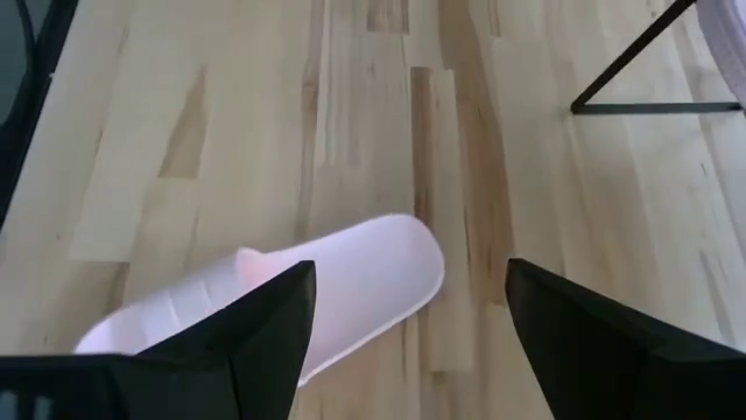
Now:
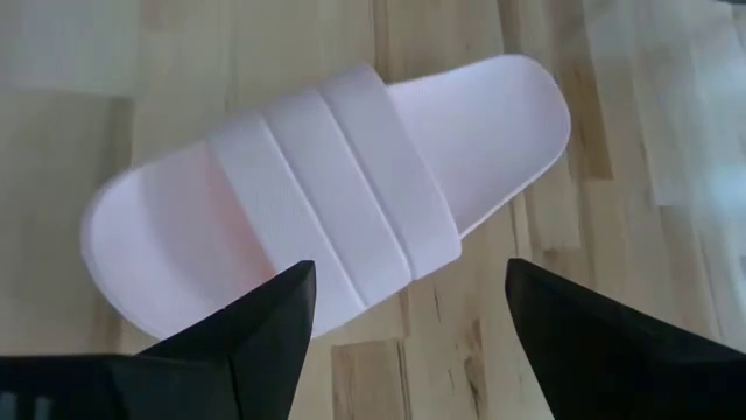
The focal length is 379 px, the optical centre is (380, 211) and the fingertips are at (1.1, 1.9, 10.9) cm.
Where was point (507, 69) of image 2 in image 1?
[390, 226]
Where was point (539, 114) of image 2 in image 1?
[414, 260]
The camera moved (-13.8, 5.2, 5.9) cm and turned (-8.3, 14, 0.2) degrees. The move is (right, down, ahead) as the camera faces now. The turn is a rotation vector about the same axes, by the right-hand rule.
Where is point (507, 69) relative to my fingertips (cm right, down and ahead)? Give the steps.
In image 1: (390, 226)
Lens distortion: small
With the camera's turn undone = (390, 226) rotated by (8.3, -14, -0.2) degrees = (296, 170)
Parallax in x = 296 - 507 = -211 px
Pixels from centre = 296 - 380 = -84 px
Depth = (focal length * move right - pixels from centre * move ahead) / parallax = (379 * (-13.8) - (-84) * 5.9) / (-211) = (-5230.2 - (-495.6)) / (-211) = -4734.6 / (-211) = 22.4 cm
Right of the camera = (x - centre x) * depth / focal length = (507 - 380) * 22.4 / 379 = 7.5 cm
Down from the camera = (y - centre y) * depth / focal length = (69 - 211) * 22.4 / 379 = -8.4 cm
From the fingertips = (right, down, depth) - fingertips = (7.5, -8.4, 22.4) - (1.1, 1.9, 10.9) = (6.4, -10.3, 11.5) cm
Between the fingers? no
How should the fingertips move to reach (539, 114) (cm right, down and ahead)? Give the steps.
In image 1: (414, 260)
Lens distortion: small
With the camera's turn undone = (414, 260) rotated by (8.3, -14, -0.2) degrees = (321, 205)
Parallax in x = 321 - 539 = -218 px
Pixels from centre = 321 - 380 = -59 px
Depth = (focal length * move right - pixels from centre * move ahead) / parallax = (379 * (-13.8) - (-59) * 5.9) / (-218) = (-5230.2 - (-348.1)) / (-218) = -4882.1 / (-218) = 22.4 cm
Right of the camera = (x - centre x) * depth / focal length = (539 - 380) * 22.4 / 379 = 9.4 cm
Down from the camera = (y - centre y) * depth / focal length = (114 - 211) * 22.4 / 379 = -5.7 cm
From the fingertips = (right, down, depth) - fingertips = (9.4, -5.7, 22.4) - (1.1, 1.9, 10.9) = (8.3, -7.6, 11.5) cm
Between the fingers? no
